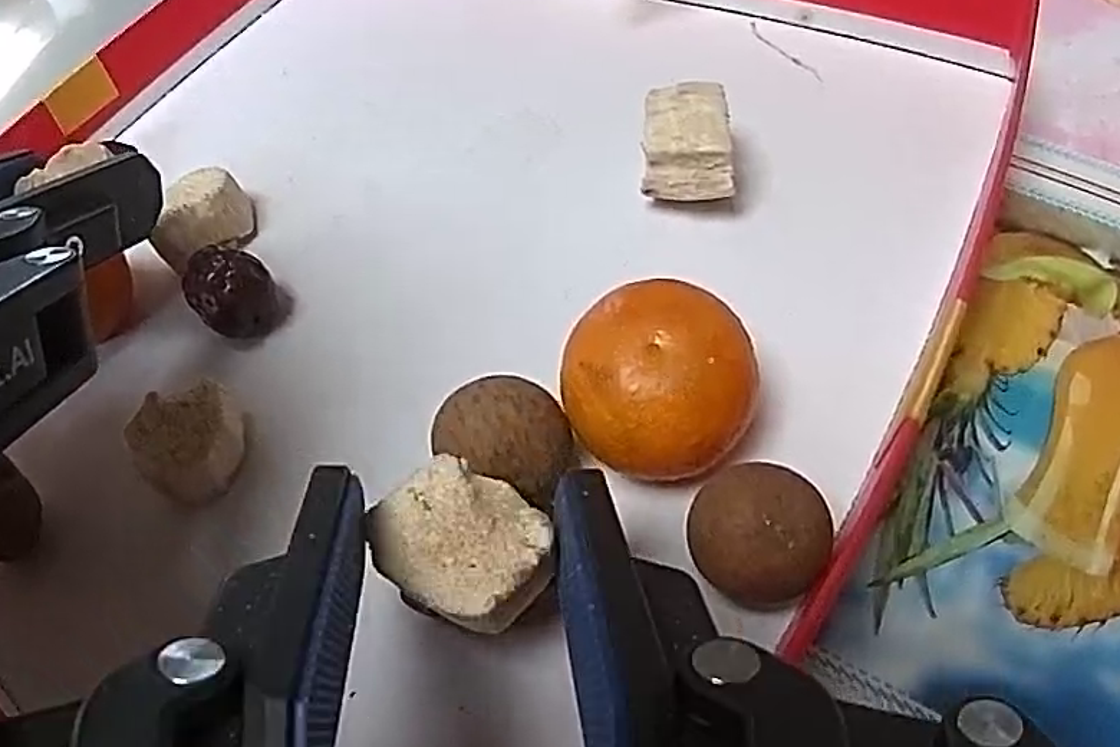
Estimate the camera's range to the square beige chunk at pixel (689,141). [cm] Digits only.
17.5
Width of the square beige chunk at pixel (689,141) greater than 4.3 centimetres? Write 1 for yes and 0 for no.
0
